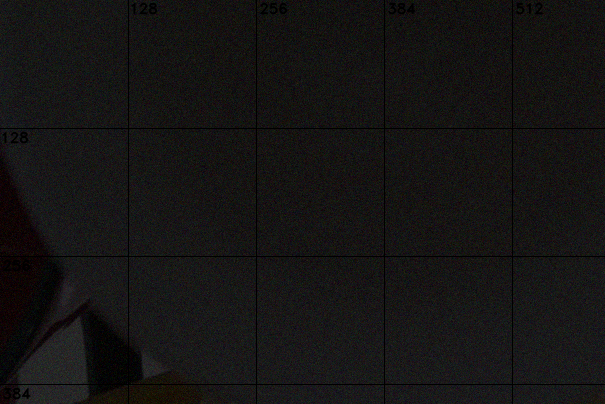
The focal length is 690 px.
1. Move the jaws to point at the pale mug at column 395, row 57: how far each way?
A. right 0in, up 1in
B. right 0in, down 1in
A. right 0in, up 1in
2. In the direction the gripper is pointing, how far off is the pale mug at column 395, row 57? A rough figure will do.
3in
